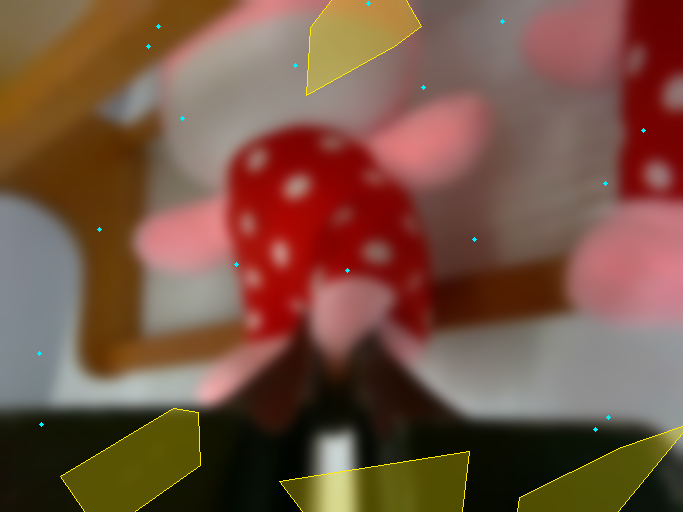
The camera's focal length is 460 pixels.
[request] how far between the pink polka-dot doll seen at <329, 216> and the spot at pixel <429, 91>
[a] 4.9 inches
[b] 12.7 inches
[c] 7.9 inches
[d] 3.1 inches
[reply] [a]
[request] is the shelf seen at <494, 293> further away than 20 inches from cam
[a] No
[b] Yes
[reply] [a]
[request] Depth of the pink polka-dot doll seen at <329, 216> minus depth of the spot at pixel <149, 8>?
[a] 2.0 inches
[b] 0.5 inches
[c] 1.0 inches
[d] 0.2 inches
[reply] [a]
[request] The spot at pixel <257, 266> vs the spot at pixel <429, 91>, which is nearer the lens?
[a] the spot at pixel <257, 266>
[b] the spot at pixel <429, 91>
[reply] [a]
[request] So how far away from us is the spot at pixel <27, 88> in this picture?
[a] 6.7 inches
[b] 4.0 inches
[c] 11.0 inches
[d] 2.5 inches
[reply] [b]
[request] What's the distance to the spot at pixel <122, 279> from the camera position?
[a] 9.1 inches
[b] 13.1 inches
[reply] [b]
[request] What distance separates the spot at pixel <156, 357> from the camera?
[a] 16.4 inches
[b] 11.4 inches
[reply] [b]
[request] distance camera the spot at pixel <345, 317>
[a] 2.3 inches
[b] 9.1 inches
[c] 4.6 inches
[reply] [c]
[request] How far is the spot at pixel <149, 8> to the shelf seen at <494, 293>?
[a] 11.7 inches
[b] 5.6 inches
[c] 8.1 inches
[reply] [b]
